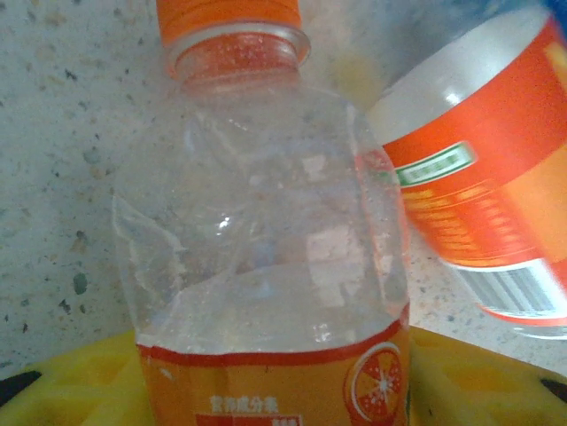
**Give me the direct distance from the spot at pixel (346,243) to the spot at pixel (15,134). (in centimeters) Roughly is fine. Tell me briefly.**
~8 cm

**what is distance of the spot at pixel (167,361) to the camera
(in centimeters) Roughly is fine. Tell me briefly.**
Somewhere near 6 cm.

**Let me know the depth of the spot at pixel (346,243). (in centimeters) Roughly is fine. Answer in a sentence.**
Its depth is about 6 cm.

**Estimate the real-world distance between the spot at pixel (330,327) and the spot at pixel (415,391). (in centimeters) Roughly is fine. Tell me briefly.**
3 cm

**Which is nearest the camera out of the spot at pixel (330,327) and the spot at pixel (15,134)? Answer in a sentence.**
The spot at pixel (330,327) sits closer.

